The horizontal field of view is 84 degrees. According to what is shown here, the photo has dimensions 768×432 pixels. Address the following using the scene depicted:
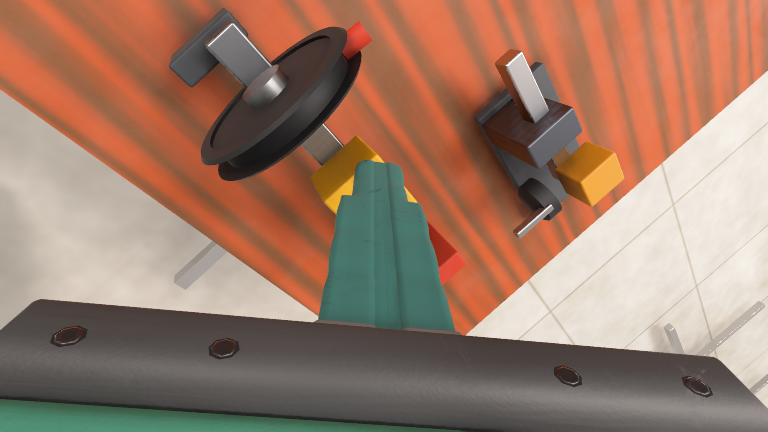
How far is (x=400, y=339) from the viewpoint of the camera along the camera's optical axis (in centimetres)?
7.7

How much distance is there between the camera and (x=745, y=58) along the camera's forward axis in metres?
0.519

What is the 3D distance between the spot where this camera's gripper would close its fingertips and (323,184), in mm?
81

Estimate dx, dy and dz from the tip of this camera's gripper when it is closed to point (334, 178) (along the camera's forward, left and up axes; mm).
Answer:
(68, 28, 9)

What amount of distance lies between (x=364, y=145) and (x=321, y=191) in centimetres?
4.1

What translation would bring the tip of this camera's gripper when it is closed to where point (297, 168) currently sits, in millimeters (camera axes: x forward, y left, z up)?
(166, 72, 26)

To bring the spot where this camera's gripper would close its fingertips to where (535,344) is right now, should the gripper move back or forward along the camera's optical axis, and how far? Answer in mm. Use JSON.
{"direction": "back", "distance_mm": 127}

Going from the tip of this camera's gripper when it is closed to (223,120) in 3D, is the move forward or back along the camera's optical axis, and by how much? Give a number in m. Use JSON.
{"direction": "forward", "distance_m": 0.048}

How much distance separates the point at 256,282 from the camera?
1.267 metres

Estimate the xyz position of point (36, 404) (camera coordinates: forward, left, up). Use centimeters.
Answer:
(5.7, 4.6, -2.5)

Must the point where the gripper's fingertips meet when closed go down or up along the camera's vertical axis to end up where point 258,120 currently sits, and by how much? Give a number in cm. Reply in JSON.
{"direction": "up", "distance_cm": 3.2}

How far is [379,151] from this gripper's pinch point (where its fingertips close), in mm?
193

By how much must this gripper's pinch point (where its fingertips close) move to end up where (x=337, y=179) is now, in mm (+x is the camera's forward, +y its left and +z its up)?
(65, 26, 8)

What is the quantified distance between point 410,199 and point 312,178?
0.069 m

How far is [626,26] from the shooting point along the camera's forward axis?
43.3 cm

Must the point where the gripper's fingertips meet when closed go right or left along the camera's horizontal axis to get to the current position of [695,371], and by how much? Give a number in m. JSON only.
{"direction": "right", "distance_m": 0.062}

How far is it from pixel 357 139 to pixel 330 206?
2.13 inches

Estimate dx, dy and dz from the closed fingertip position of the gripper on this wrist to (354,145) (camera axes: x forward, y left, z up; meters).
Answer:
(0.081, 0.016, 0.032)

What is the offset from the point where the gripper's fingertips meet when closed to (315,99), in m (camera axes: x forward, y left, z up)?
(-0.006, 0.029, 0.040)

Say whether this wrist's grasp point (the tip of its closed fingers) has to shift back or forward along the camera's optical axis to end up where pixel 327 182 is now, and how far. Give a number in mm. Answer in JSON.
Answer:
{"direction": "forward", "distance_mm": 70}
